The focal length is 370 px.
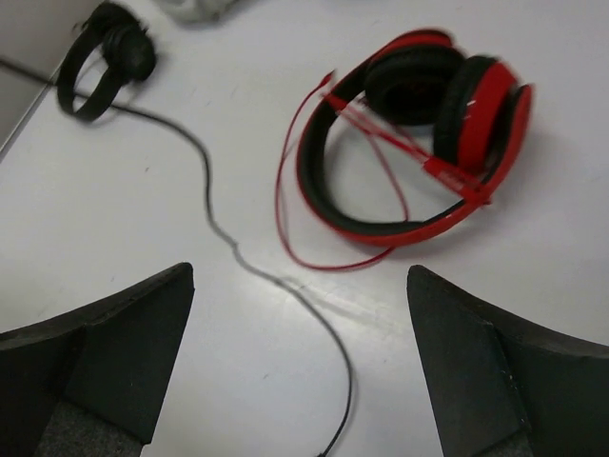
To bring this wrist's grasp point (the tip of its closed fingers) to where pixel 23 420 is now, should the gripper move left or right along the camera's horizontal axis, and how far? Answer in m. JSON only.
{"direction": "left", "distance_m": 0.045}

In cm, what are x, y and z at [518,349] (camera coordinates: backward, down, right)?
(-7.0, 2.3, 3.9)

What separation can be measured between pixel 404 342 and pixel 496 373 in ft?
0.71

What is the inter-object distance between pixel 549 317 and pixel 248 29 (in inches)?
18.37

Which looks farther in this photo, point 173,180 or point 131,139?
point 131,139

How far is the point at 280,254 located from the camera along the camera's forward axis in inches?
13.62

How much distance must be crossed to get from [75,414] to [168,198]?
1.209 ft

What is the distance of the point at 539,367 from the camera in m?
0.06

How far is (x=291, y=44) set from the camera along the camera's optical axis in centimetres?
44.7

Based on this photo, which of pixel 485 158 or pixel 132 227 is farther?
pixel 132 227

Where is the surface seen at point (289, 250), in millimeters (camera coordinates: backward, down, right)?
(-343, 23, -21)

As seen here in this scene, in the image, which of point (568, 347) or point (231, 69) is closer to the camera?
point (568, 347)

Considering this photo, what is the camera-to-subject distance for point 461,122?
9.82 inches

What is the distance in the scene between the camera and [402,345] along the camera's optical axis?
11.10 inches

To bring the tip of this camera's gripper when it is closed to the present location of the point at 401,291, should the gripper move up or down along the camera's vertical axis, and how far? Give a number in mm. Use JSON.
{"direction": "down", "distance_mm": 33}

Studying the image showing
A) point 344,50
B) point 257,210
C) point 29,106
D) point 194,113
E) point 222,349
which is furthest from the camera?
point 29,106

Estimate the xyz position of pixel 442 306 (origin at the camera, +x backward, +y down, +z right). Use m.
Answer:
(-0.110, 0.024, 0.038)

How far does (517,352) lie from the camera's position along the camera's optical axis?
0.07m

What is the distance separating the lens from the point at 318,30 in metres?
0.44

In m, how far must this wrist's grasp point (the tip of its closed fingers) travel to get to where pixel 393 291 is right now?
0.17

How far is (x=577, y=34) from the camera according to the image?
1.077ft

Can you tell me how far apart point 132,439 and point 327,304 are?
0.728 ft

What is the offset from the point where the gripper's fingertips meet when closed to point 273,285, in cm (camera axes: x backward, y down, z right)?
(-18.8, 3.4, -2.9)

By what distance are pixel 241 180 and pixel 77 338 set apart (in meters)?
0.33

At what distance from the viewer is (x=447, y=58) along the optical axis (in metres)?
0.27

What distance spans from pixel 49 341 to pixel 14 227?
1.806ft

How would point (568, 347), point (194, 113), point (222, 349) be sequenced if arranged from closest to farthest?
point (568, 347) → point (222, 349) → point (194, 113)
